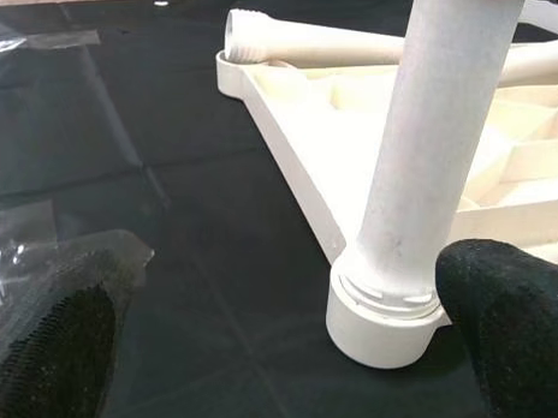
- What is the depth value of the point at <355, 328>? Answer in a sentence.
- The z-distance from the camera to the point at <355, 328> is 22.8 centimetres.
- Determine whether the socket at <383, 326> is located at a distance greater than 30 centimetres from the camera. (yes/no)
- no
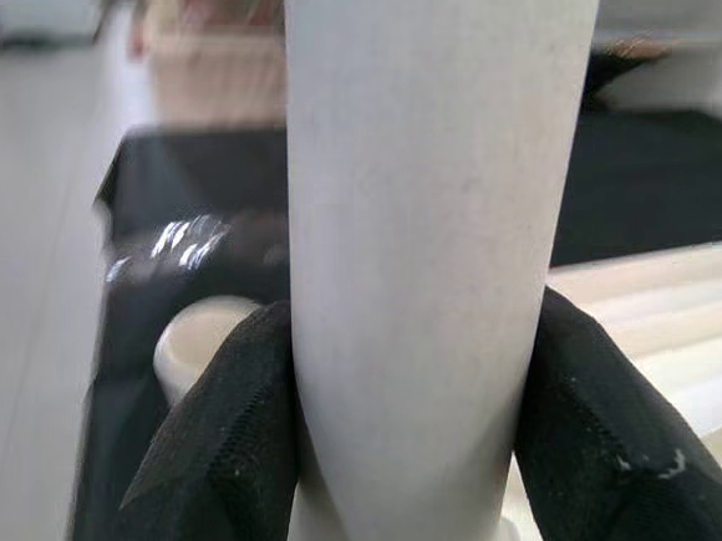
- What is the depth value of the leg at <422, 214>? Answer in a sentence.
- The z-distance from the camera to the leg at <422, 214> is 5.6 centimetres.
- Determine whether the point at <457, 516> is located at a distance greater than 17 centimetres from the camera. (yes/no)
- no
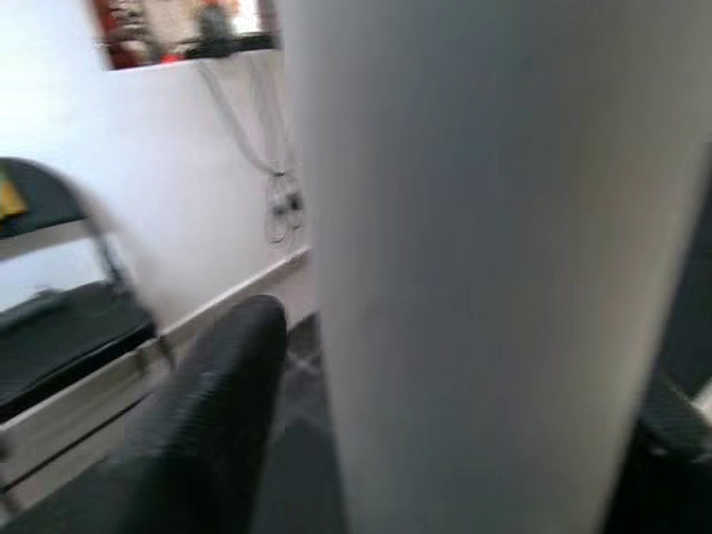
- What is the depth value of the upright white plastic table leg at <491, 268>? Answer in a sentence.
- The z-distance from the camera to the upright white plastic table leg at <491, 268> is 5.2 centimetres.
- Determine whether the point at <466, 33> is located at a distance greater than 3 centimetres from the camera. (yes/no)
- yes
